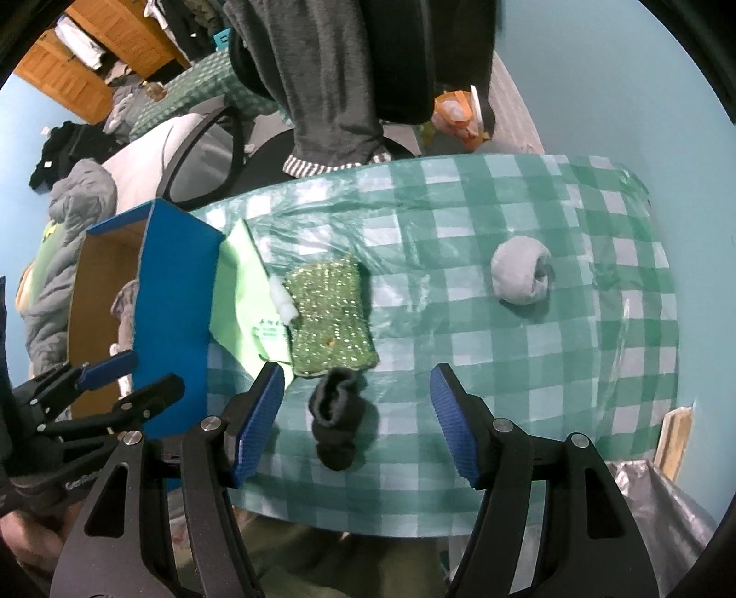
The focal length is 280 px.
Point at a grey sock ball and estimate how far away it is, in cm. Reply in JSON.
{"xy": [519, 271], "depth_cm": 18.9}
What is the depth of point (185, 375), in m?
0.261
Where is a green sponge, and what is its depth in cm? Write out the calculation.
Location: (328, 318)
Opposite edges: (321, 260), (336, 368)
Size in the image = sqrt((336 - 321)^2 + (368 - 260)^2) = 109 px
Real size ≈ 10.3 cm
Depth = focal length * real size / size in the image = 280 * 10.3 / 109 = 26.5 cm
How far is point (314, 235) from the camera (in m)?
0.285
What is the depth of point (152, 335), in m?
0.220
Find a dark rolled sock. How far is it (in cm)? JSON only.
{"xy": [335, 418], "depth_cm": 20.2}
